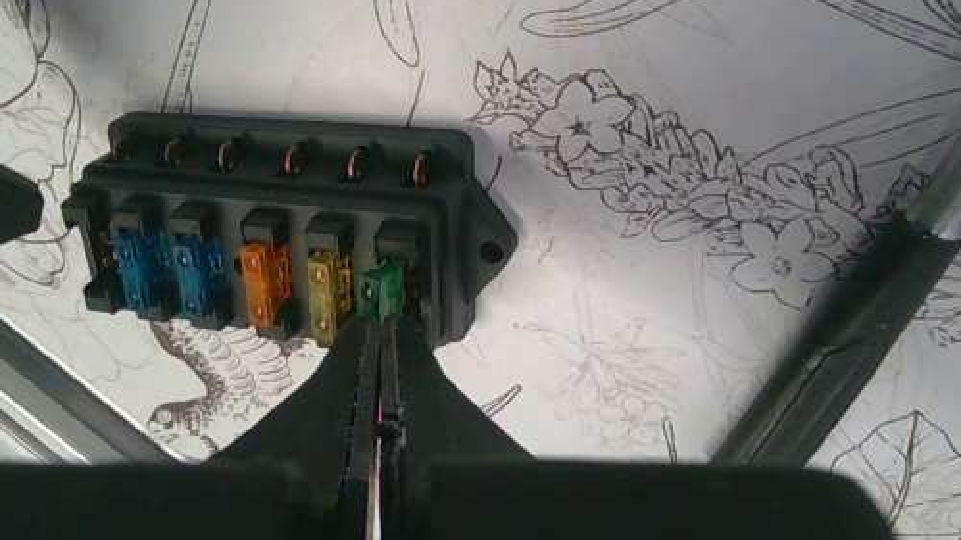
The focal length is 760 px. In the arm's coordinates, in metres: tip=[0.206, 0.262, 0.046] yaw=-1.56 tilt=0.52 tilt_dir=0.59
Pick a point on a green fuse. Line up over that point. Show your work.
Green fuse: pixel (381, 285)
Where the gripper would land: (422, 239)
Error right in the image ≈ 0.001 m
Error up in the image ≈ 0.007 m (measured in the arm's xy plane; from this camera angle, the point appears below the landing spot)
Image right, in the arm's axes = (cos(yaw), sin(yaw)) = (cos(-1.56), sin(-1.56)) = (0.011, -1.000)
Image up, in the arm's axes = (-sin(yaw), cos(yaw)) = (1.000, 0.011)
Move = error right × image right + error up × image up = 0.001 × (0.011, -1.000) + 0.007 × (1.000, 0.011) = (0.007, -0.001) m
New position = tip + move = (0.206, 0.262) + (0.007, -0.001) = (0.213, 0.261) m
Length of the move = √(0.007² + (-0.001)²) = 0.007 m
Lined up to begin with (within 0.02 m)? 0.007 < 0.02, so yes
